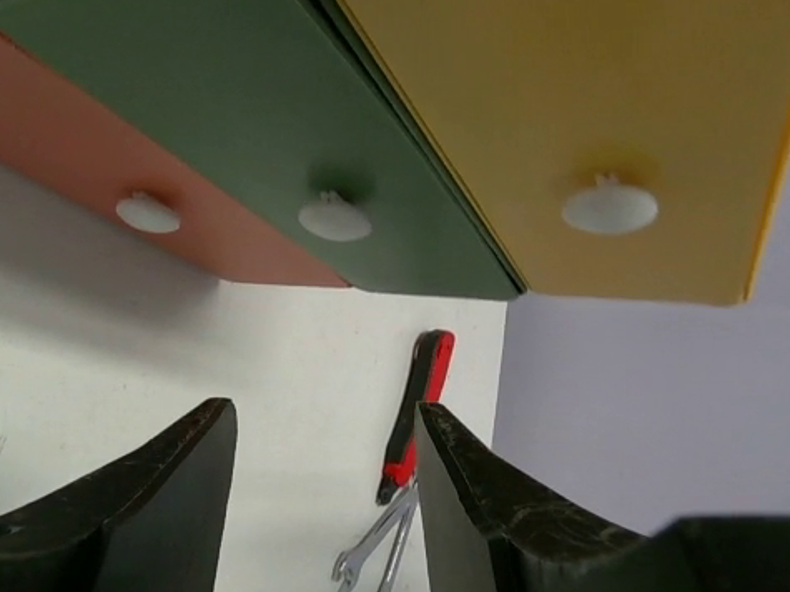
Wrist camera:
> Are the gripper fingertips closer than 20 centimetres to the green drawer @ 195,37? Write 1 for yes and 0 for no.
1
